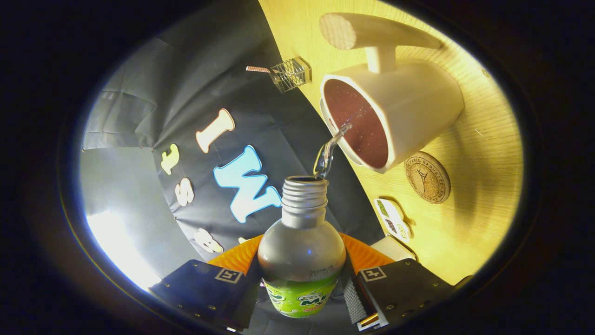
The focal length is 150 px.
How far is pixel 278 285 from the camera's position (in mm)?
83

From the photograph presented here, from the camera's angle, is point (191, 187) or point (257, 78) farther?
point (191, 187)

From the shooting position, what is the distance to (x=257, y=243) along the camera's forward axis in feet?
0.378

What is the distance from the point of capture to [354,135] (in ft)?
0.398

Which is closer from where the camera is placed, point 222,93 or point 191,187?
point 222,93

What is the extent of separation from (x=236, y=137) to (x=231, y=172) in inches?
8.20

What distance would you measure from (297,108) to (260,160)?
32.3 centimetres

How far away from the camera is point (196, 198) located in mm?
774

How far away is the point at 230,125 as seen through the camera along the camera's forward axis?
70.3cm

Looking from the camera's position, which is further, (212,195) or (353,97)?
(212,195)

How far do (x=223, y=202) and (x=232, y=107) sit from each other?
0.594 metres

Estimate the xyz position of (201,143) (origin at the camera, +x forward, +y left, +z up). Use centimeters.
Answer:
(74.7, 58.9, 20.2)

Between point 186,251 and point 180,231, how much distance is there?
265 millimetres

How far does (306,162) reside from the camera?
639 millimetres

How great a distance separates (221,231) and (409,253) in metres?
0.910

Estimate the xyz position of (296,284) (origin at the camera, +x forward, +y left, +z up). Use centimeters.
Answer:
(7.8, 0.4, -8.7)

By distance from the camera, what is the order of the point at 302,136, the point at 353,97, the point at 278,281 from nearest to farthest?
the point at 278,281 < the point at 353,97 < the point at 302,136

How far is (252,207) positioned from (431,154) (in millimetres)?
715

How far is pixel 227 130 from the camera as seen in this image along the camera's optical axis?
71.0cm

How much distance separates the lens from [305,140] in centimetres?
63.8

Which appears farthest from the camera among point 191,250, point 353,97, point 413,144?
point 191,250

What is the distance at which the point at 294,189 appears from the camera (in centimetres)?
9.2

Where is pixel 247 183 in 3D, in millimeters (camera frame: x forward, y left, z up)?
(689, 256, -52)
